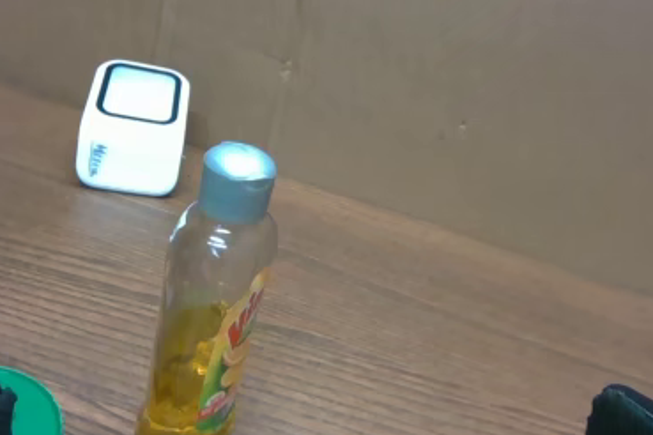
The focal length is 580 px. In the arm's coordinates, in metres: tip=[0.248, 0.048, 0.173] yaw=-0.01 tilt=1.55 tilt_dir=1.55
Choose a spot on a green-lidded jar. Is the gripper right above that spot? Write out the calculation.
Green-lidded jar: pixel (39, 425)
Where the gripper would land: below the picture
Error right in the picture: about -0.071 m
Error up in the picture: about 0.070 m
Picture right, in the arm's axes = (cos(yaw), sin(yaw)) = (cos(-0.01), sin(-0.01)) = (1.000, -0.010)
Picture up, in the arm's axes = (-sin(yaw), cos(yaw)) = (0.010, 1.000)
Move = error right * picture right + error up * picture up = -0.071 * (1.000, -0.010) + 0.070 * (0.010, 1.000) = (-0.070, 0.071) m
Target = tip + move = (0.248, 0.048) + (-0.070, 0.071) = (0.178, 0.119) m
Length of the move = sqrt((-0.070)^2 + 0.071^2) = 0.100 m
Lined up (within 0.02 m)? 0.100 >= 0.02, so no
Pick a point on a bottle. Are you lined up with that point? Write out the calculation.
Bottle: pixel (223, 237)
Where the gripper would land: below the picture
Error right in the picture: about -0.026 m
Error up in the picture: about 0.138 m
Picture right, in the arm's axes = (cos(yaw), sin(yaw)) = (cos(-0.01), sin(-0.01)) = (1.000, -0.010)
Picture up, in the arm's axes = (-sin(yaw), cos(yaw)) = (0.010, 1.000)
Move = error right * picture right + error up * picture up = -0.026 * (1.000, -0.010) + 0.138 * (0.010, 1.000) = (-0.025, 0.138) m
Target = tip + move = (0.248, 0.048) + (-0.025, 0.138) = (0.223, 0.186) m
Length of the move = sqrt((-0.025)^2 + 0.138^2) = 0.140 m
Lined up (within 0.02 m)? 0.140 >= 0.02, so no
